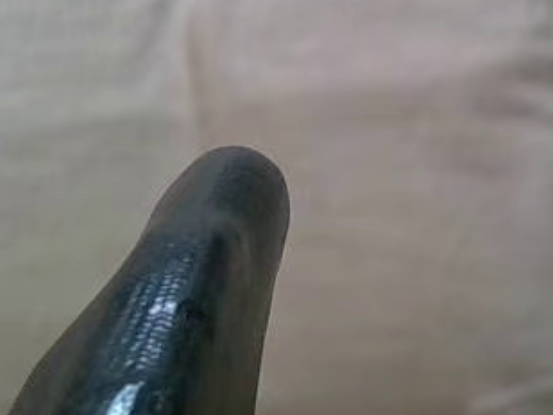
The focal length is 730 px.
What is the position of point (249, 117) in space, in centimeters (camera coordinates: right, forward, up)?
(-0.9, 23.7, 2.9)

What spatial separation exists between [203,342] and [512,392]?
15.8 centimetres

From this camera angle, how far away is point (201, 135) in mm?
236

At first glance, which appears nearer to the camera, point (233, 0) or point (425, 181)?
point (425, 181)

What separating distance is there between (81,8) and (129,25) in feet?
0.06

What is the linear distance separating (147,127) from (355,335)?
0.305 ft

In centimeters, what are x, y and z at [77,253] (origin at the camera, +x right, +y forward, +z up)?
(-5.7, 22.3, -1.3)

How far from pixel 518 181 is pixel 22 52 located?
0.17 metres

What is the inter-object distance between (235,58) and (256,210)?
0.16 metres

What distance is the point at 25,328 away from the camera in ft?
0.71

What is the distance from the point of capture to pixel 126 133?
0.24 m

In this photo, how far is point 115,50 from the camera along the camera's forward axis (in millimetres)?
250

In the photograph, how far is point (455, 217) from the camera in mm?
219

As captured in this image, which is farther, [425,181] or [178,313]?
[425,181]

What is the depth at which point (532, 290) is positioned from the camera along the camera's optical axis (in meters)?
0.21

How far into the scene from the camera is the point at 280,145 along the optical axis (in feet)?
0.76

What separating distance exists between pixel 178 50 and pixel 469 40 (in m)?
0.10

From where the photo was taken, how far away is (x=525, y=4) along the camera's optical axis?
0.819ft

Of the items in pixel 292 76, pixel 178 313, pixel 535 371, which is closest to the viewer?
pixel 178 313

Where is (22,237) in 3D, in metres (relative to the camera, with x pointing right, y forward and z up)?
(-0.073, 0.225, -0.008)

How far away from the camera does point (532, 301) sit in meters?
0.21

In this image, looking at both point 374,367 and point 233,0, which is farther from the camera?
point 233,0

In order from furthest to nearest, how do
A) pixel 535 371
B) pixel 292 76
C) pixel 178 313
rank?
pixel 292 76 → pixel 535 371 → pixel 178 313
